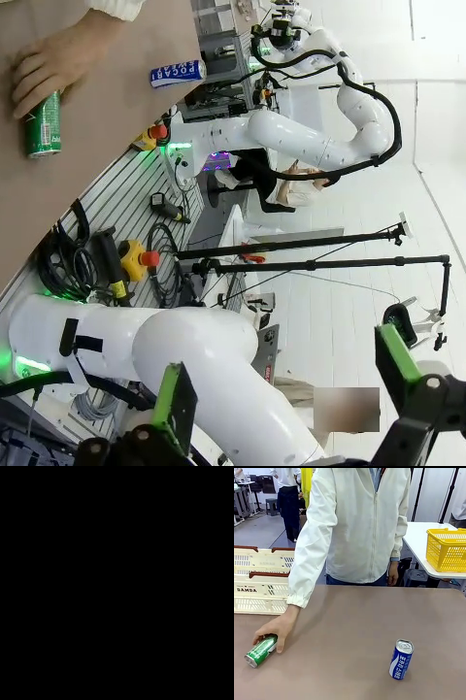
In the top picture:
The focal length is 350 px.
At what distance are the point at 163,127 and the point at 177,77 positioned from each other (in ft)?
0.777

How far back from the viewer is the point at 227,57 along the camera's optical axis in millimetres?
3023

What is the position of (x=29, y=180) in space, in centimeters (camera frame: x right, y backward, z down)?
(-29.3, -44.3, -7.8)

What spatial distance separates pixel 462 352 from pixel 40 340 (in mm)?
2604

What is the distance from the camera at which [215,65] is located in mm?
3052

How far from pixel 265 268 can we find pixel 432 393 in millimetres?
1246

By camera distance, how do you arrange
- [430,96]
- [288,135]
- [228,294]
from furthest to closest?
1. [430,96]
2. [228,294]
3. [288,135]

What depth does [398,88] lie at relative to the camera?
4032 millimetres

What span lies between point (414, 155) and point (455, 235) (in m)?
1.854

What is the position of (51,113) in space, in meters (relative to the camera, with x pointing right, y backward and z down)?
(-0.252, -0.422, -0.164)

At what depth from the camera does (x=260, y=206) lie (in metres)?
4.404

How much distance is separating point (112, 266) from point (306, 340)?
6.821ft

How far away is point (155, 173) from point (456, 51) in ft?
14.573

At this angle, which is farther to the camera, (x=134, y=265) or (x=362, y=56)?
(x=362, y=56)

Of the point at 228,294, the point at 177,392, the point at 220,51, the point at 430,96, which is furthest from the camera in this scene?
the point at 430,96

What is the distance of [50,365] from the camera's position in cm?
46.8

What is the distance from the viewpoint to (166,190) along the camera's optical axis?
1.192m

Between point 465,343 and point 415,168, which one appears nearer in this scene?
point 465,343

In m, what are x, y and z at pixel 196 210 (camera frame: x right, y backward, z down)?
(-0.153, -1.452, -0.092)

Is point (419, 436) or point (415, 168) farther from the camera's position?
point (415, 168)

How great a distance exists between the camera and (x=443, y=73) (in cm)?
369.0

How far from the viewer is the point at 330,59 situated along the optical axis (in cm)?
101.5

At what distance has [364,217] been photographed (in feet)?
12.202
